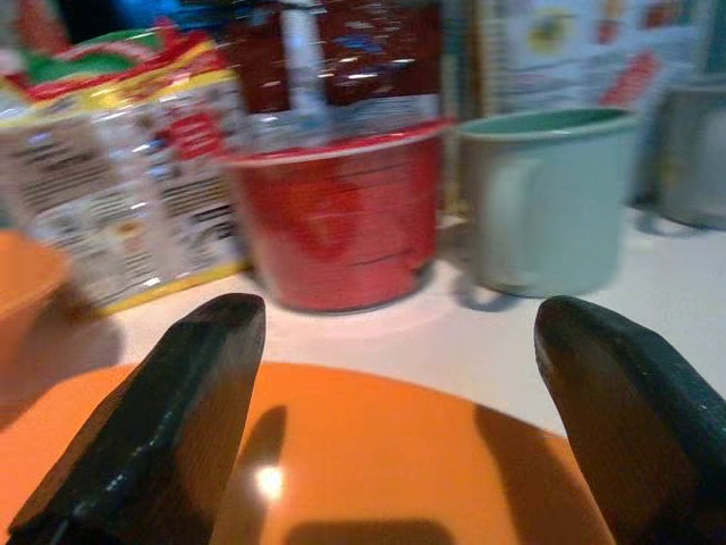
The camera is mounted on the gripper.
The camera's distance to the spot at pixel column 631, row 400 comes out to 66 mm.
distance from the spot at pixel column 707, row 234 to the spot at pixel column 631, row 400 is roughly 257 mm
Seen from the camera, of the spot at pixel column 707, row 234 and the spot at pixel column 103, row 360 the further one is the spot at pixel column 707, row 234.
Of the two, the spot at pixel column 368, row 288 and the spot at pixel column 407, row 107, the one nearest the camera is the spot at pixel column 368, row 288.
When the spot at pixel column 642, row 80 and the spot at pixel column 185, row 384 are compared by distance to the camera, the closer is the spot at pixel column 185, row 384.
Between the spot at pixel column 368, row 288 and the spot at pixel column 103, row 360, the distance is 138 mm.
